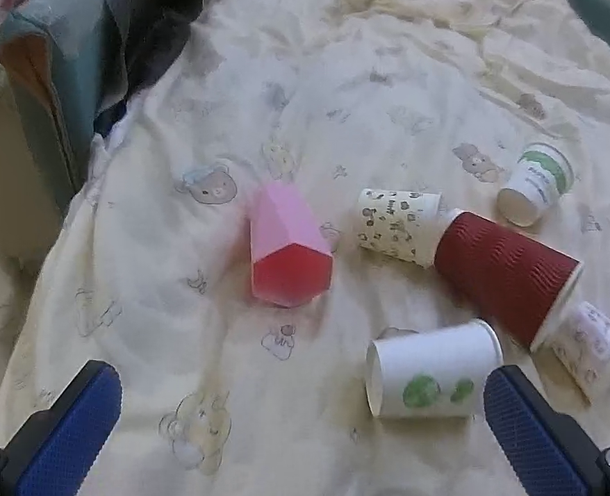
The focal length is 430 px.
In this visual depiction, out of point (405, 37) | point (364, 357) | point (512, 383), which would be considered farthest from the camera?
point (405, 37)

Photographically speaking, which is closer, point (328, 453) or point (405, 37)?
point (328, 453)

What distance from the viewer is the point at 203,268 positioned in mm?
332

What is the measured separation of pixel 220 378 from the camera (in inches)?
11.38

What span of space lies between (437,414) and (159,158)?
331mm

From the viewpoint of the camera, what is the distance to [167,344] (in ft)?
0.933

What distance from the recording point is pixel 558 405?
289 millimetres

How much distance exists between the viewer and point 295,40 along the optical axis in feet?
2.207

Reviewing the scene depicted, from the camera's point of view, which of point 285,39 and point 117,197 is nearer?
point 117,197

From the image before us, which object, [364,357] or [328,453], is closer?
[328,453]

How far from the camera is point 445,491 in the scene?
24.7cm

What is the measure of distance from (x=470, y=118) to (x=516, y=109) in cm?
13.1

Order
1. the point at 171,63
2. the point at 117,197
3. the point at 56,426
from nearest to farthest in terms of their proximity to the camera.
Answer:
the point at 56,426 < the point at 117,197 < the point at 171,63

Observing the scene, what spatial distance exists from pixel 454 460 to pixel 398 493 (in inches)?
1.90

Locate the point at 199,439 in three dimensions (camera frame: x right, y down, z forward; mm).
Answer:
(-69, 126, 256)

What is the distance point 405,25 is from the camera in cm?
87.5

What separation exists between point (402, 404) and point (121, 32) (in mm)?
523

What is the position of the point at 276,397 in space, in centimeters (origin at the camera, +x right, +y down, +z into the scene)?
(-2.0, 10.4, 28.8)

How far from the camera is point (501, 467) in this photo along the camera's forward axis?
0.853 ft

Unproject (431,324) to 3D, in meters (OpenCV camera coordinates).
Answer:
(0.105, 0.064, 0.341)

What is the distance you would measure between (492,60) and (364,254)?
25.58 inches

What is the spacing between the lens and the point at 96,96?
1.496ft

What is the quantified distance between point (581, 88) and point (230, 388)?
825 mm
